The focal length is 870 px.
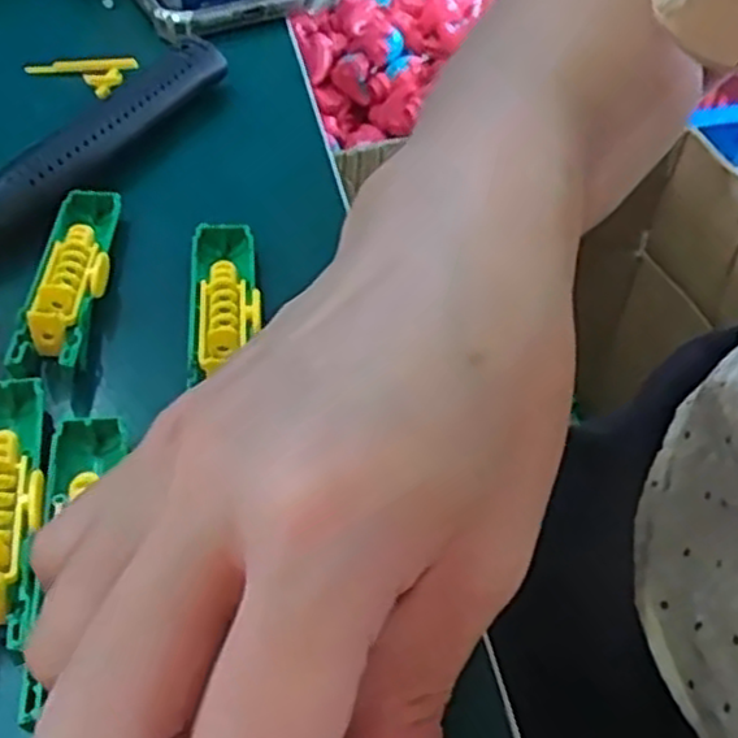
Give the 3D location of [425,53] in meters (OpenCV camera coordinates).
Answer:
(0.066, -0.381, 1.073)

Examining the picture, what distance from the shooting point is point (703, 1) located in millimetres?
223

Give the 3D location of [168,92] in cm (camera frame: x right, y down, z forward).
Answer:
(-7.2, -9.9, 31.0)

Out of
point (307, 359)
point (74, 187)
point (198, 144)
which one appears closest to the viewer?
point (307, 359)

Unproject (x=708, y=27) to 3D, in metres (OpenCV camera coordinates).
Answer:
(0.085, -0.086, 0.229)

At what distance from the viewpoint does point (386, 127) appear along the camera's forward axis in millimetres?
1062

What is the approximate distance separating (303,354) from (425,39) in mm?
1021

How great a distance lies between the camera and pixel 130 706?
122 millimetres

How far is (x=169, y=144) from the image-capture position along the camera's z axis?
310mm

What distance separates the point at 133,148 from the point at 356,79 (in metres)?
0.81

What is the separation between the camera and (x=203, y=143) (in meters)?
0.32

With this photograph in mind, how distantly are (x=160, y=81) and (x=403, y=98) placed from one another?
29.88 inches

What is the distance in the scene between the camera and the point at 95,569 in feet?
0.46

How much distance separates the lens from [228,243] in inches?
10.69

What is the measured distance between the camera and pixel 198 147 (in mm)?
317

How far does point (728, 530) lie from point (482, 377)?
0.23 m

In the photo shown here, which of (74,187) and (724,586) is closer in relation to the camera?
(74,187)

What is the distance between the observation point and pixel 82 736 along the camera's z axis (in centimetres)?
12.0

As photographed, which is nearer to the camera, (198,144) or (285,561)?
(285,561)

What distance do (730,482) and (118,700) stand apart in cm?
27.3

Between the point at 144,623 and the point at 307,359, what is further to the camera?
the point at 307,359

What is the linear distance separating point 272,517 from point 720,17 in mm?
182

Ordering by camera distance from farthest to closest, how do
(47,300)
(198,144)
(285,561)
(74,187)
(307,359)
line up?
1. (198,144)
2. (74,187)
3. (47,300)
4. (307,359)
5. (285,561)
